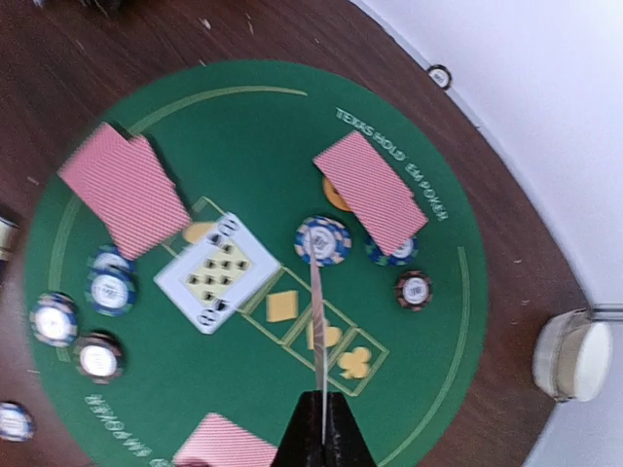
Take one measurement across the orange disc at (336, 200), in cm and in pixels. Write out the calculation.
Actual span ≈ 3.3 cm
Edge pixels: (323, 182), (344, 210)
Apparent span = √((344 - 323)² + (210 - 182)²) = 35 px
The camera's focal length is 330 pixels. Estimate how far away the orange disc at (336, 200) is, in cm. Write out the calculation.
Depth = focal length · actual span / apparent span = 330 · 3.3 / 35 = 31.1 cm
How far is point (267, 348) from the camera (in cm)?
27.3
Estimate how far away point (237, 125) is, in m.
0.291
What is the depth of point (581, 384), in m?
0.303
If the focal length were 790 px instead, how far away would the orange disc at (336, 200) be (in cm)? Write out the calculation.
Depth = focal length · actual span / apparent span = 790 · 3.3 / 35 = 74.5 cm
